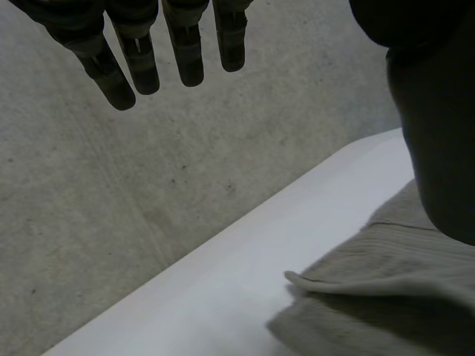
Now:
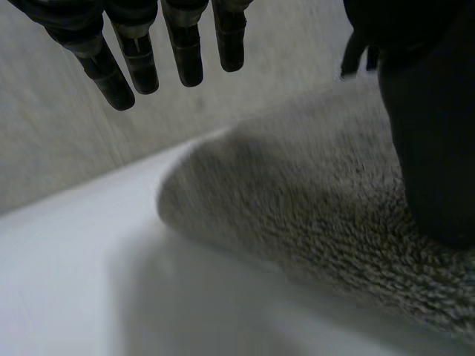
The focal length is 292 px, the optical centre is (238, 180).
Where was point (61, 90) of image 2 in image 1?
[104, 206]
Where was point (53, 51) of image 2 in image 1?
[94, 173]
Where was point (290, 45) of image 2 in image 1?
[303, 117]
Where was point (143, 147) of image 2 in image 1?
[184, 244]
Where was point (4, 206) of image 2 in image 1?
[60, 331]
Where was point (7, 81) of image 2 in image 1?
[57, 208]
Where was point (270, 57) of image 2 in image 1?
[287, 132]
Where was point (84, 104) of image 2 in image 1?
[126, 214]
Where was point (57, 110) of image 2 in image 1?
[102, 226]
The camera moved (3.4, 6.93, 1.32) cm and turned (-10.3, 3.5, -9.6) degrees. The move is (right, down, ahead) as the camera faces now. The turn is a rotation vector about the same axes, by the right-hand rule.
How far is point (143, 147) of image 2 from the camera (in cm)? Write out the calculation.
In image 1: (184, 244)
Lens distortion: small
Without the rotation = (184, 244) rotated by (10.3, -3.5, 9.6) degrees = (161, 180)
Shift in y = 180 - 147 = 33 px
Pixels from centre = 180 - 180 = 0 px
Depth = (focal length * move down - pixels from centre * move ahead) / shift = (292 * 6.93 - 0 * 1.32) / 33 = (2023.56 - 0) / 33 = 2023.56 / 33 = 61.3 cm
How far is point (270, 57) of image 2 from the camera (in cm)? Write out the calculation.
In image 1: (287, 132)
Lens distortion: small
Without the rotation = (287, 132) rotated by (10.3, -3.5, 9.6) degrees = (283, 85)
Shift in y = 85 - 57 = 28 px
Pixels from centre = 85 - 180 = -95 px
Depth = (focal length * move down - pixels from centre * move ahead) / shift = (292 * 6.93 - (-95) * 1.32) / 28 = (2023.56 - (-125.4)) / 28 = 2148.96 / 28 = 76.7 cm
